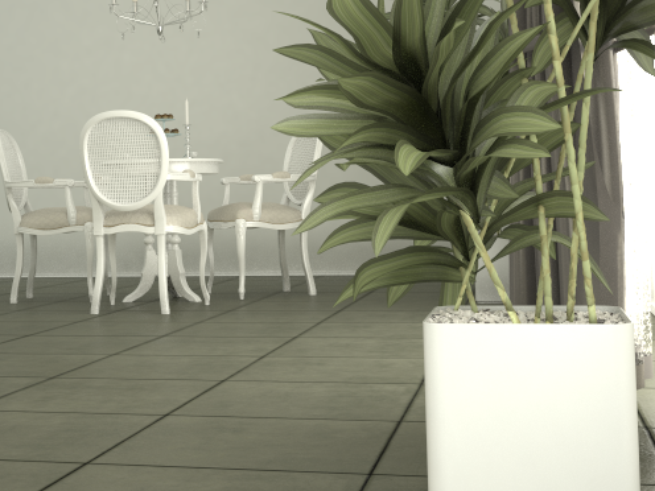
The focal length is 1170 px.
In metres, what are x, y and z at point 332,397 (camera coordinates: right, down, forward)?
(0.01, 0.43, 3.38)

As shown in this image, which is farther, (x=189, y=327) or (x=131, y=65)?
(x=131, y=65)

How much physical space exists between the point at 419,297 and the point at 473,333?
16.1 ft

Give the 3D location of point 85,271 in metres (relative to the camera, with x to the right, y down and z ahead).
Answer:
(-1.98, 0.22, 9.43)

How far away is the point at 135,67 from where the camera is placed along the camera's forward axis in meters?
9.30

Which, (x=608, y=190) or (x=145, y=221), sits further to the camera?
(x=145, y=221)

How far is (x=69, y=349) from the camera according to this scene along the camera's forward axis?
15.1 ft

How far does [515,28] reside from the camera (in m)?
2.18

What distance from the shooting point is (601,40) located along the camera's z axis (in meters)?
2.19

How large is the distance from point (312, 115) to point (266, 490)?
81 centimetres

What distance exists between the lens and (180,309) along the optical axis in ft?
20.6

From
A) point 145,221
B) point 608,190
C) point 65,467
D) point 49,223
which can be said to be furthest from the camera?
point 49,223

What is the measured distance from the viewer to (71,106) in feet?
30.8

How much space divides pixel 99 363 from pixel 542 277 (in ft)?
7.86

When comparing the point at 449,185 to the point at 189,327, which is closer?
the point at 449,185

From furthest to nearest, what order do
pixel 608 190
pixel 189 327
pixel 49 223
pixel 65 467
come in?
1. pixel 49 223
2. pixel 189 327
3. pixel 608 190
4. pixel 65 467

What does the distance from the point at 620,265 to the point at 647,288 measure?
0.52 ft

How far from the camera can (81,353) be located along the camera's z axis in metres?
4.46

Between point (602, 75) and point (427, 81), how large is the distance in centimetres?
125

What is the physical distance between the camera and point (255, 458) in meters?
2.59

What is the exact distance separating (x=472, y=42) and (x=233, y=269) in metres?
7.41

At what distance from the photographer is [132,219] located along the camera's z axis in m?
6.07

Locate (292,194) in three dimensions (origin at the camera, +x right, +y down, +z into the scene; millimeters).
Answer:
(-224, -324, 7431)
